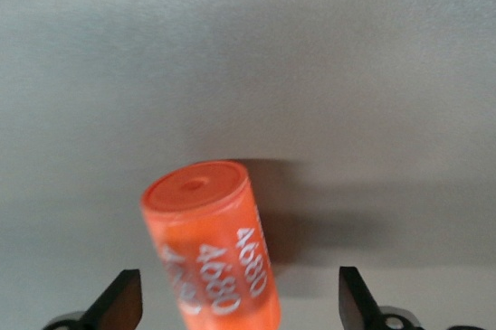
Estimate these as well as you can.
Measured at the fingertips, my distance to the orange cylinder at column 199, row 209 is 2.1 in.
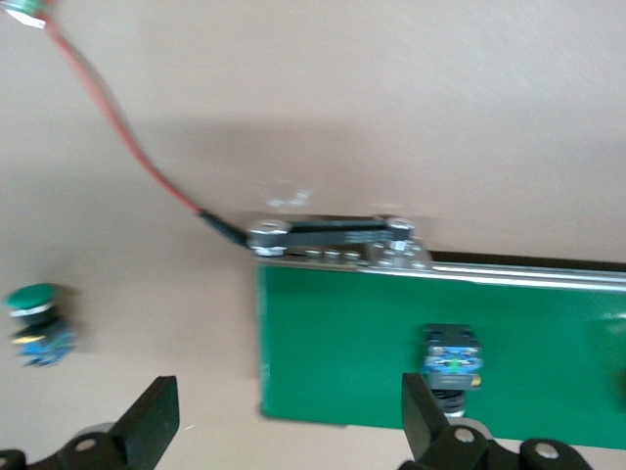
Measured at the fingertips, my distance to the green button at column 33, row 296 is 13.2 in.
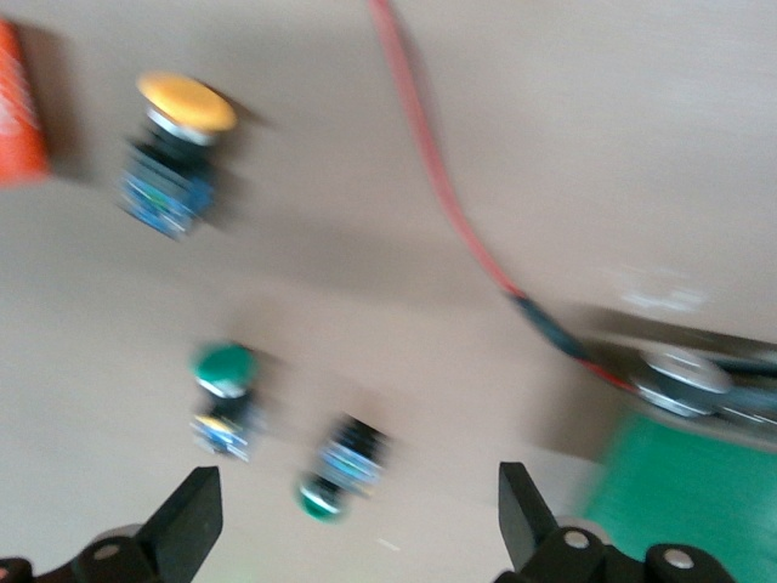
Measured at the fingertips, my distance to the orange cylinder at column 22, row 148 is 10.3 in.
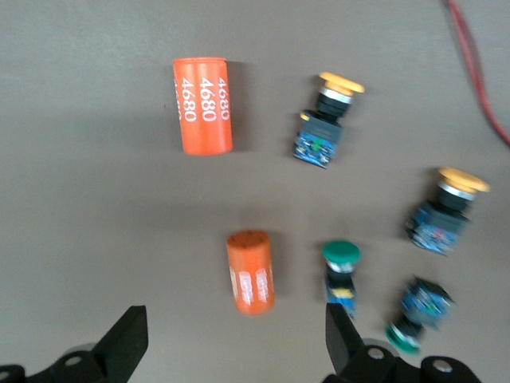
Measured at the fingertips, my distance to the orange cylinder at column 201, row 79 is 7.4 in.
